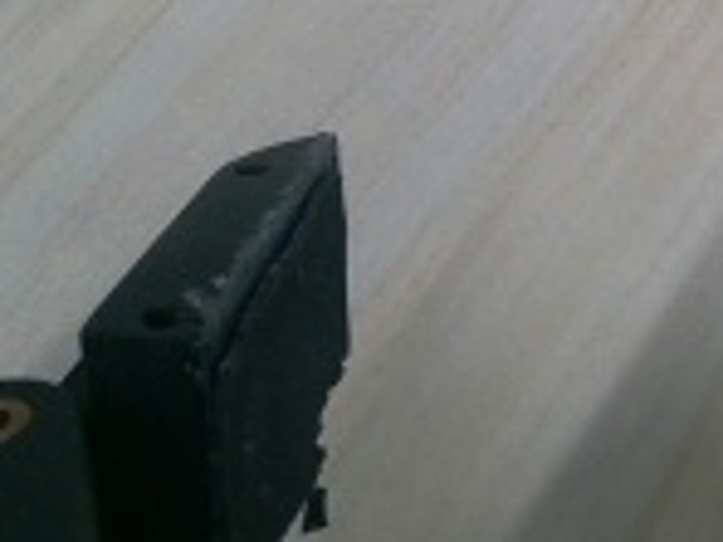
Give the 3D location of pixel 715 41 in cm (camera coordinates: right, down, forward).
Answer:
(4.8, -3.1, 13.6)

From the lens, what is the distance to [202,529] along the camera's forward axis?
7.3cm

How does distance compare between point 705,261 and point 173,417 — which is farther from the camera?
point 705,261

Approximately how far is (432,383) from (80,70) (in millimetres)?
59

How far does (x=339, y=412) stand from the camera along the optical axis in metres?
0.13

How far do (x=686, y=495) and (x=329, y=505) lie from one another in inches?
1.58

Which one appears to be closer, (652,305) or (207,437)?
(207,437)

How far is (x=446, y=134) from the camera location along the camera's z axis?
0.440 feet

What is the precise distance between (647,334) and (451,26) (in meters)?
0.05

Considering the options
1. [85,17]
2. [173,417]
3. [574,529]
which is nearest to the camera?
[173,417]

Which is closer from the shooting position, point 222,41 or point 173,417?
point 173,417

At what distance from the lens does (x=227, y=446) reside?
7.3 cm

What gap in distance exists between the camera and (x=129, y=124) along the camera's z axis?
0.14 metres

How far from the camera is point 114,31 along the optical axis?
14.1cm

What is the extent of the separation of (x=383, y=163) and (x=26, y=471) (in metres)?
0.07

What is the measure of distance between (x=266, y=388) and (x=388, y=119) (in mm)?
63

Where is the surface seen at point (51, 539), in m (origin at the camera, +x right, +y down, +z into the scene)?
(-0.016, 0.014, 0.061)

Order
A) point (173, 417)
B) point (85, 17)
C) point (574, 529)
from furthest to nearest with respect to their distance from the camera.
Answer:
point (85, 17) > point (574, 529) > point (173, 417)

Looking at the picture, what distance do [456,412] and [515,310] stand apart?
1.4cm

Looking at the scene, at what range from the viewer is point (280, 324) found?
0.268 ft

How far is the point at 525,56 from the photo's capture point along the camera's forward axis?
0.14 metres

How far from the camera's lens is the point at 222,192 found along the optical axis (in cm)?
8.7

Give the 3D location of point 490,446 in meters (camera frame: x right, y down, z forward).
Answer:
(0.015, 0.020, 0.124)
